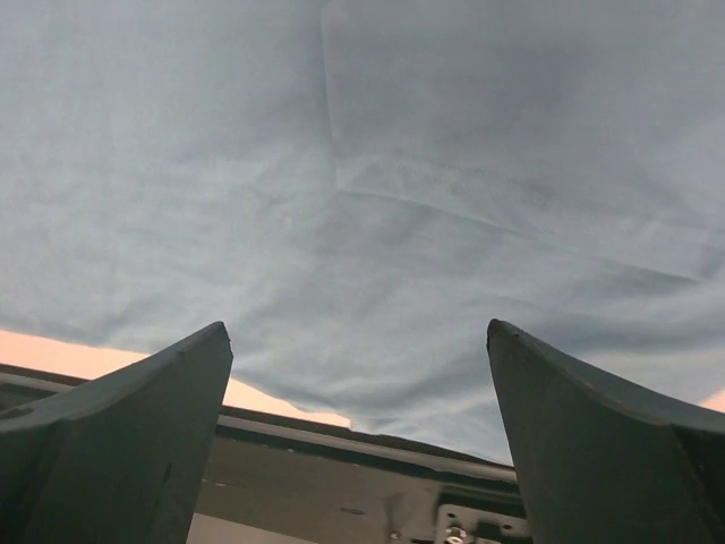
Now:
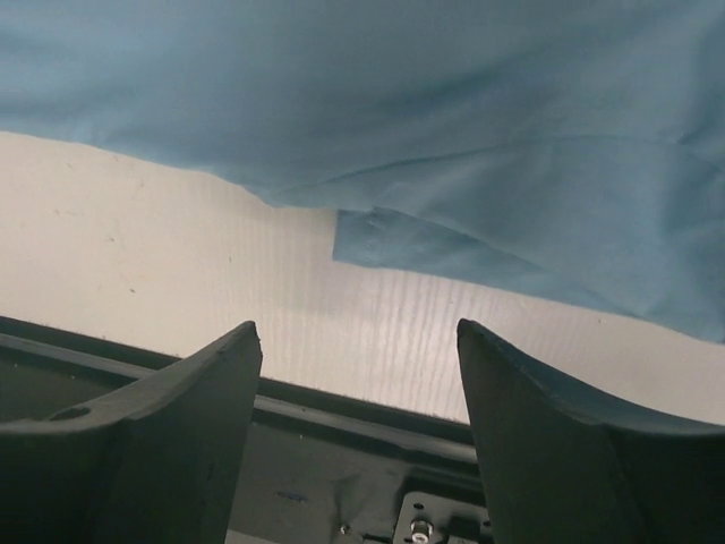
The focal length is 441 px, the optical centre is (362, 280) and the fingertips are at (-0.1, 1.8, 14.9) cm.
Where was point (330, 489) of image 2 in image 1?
[381, 504]
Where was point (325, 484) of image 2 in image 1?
[377, 500]
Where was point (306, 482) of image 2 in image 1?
[362, 499]
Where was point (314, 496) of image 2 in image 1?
[369, 510]
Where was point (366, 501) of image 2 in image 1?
[411, 513]
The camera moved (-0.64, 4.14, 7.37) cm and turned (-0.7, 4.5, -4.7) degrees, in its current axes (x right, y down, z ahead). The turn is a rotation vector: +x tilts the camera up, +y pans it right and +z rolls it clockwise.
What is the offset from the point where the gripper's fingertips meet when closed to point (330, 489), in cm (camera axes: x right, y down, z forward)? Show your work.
Match in image 1: (381, 504)
Lens distortion: small
With the camera's turn undone = (381, 504) rotated by (0.7, -4.5, 4.7) degrees = (328, 497)
Shift in y = 497 − 489 = 8 px, too small to triangulate
Depth by eye ≈ 27.5 cm
Right of the camera = (x − centre x) × depth / focal length = (330 − 362) × 27.5 / 441 = -2.0 cm
Down from the camera = (y − centre y) × depth / focal length = (489 − 280) × 27.5 / 441 = 13.0 cm
From the fingertips = (right, down, depth) − fingertips = (-2.0, 13.0, 27.5) − (-0.1, 1.8, 14.9) = (-1.9, 11.2, 12.6) cm
Between the fingers? no
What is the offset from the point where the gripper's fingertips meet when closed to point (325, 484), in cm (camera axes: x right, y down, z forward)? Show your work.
Match in image 1: (377, 500)
Lens distortion: small
With the camera's turn undone = (377, 500) rotated by (0.7, -4.5, 4.7) degrees = (325, 493)
Shift in y = 493 − 484 = 9 px, too small to triangulate
Depth by eye ≈ 27.4 cm
Right of the camera = (x − centre x) × depth / focal length = (325 − 362) × 27.4 / 441 = -2.3 cm
Down from the camera = (y − centre y) × depth / focal length = (484 − 280) × 27.4 / 441 = 12.7 cm
From the fingertips = (right, down, depth) − fingertips = (-2.3, 12.7, 27.4) − (-0.1, 1.8, 14.9) = (-2.2, 10.9, 12.5) cm
Between the fingers? no
